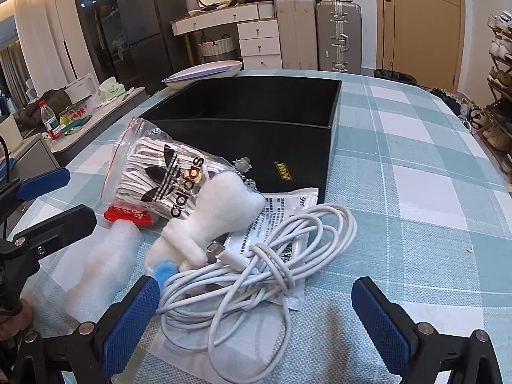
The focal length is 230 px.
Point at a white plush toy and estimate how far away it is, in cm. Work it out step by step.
Location: (206, 220)
Endpoints: (173, 264), (245, 184)
Apparent size = sqrt((245 - 173)**2 + (264 - 184)**2) = 108 px
Actual size ~ 6.5 cm
Distance from the camera = focal length * actual size / apparent size = 230 * 6.5 / 108 = 13.8 cm
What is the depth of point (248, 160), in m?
0.167
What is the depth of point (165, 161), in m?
0.162
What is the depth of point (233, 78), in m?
0.236
